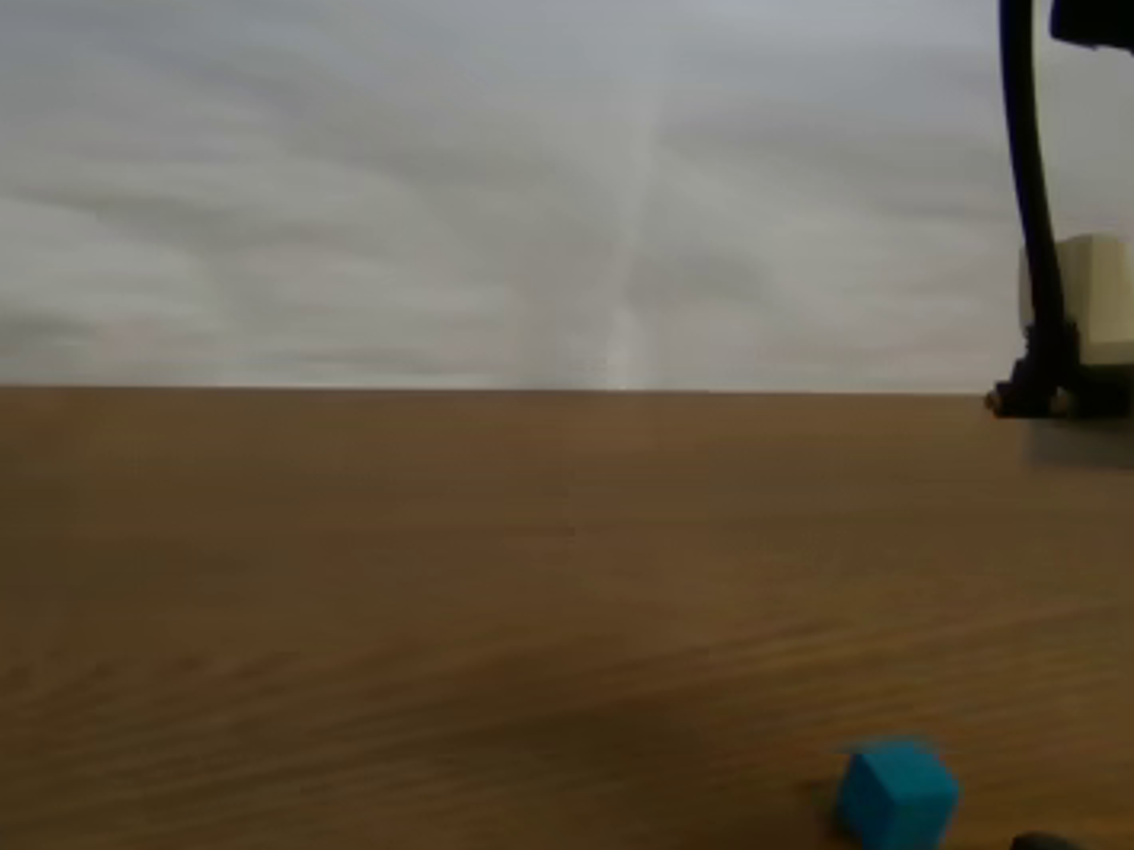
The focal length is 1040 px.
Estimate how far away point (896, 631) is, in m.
0.471
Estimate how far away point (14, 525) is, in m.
0.470
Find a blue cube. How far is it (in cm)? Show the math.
Position in the image: (899, 794)
Edge pixels: (838, 797), (956, 797)
Apparent size = 956 - 838 = 118 px
Real size: about 3.8 cm
Depth = focal length * real size / apparent size = 1040 * 3.8 / 118 = 33.5 cm
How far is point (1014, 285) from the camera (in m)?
0.716
